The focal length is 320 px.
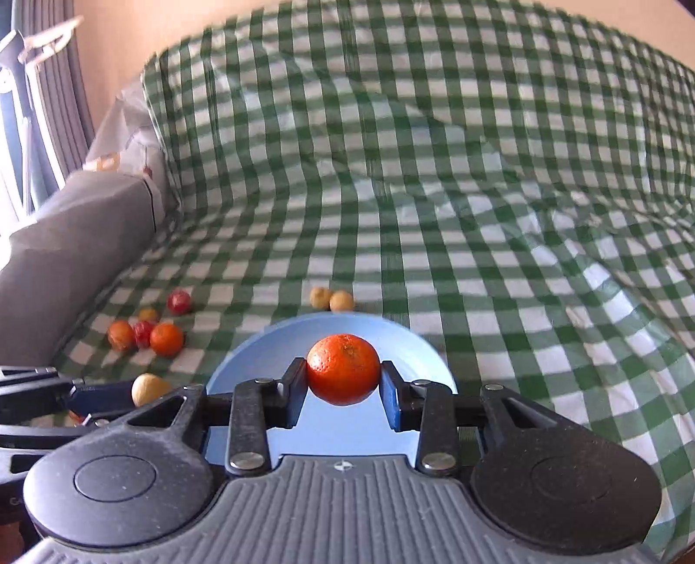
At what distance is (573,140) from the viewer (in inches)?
18.86

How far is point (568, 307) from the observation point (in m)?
0.310

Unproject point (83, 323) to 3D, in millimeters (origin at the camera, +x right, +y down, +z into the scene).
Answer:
(-369, 47, 352)

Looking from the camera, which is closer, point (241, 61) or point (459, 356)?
point (459, 356)

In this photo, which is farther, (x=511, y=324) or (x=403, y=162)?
(x=403, y=162)

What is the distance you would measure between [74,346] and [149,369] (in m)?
0.149

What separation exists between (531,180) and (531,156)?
61 millimetres

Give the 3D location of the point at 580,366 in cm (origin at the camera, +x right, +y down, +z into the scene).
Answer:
(22.7, 7.3, 24.4)

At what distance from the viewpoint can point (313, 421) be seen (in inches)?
9.71

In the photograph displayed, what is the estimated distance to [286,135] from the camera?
552mm

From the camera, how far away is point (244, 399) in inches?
3.32

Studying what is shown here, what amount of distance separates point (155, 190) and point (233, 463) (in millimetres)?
590

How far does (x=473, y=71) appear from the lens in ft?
1.558

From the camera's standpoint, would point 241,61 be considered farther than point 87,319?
Yes

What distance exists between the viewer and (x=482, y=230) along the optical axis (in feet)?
1.474

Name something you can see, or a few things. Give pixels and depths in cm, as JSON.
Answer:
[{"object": "grey armrest", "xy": [65, 256], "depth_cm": 32.9}, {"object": "orange", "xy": [343, 368], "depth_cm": 12.9}]

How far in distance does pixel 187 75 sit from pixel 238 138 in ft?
0.702

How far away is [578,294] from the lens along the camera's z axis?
1.063 feet
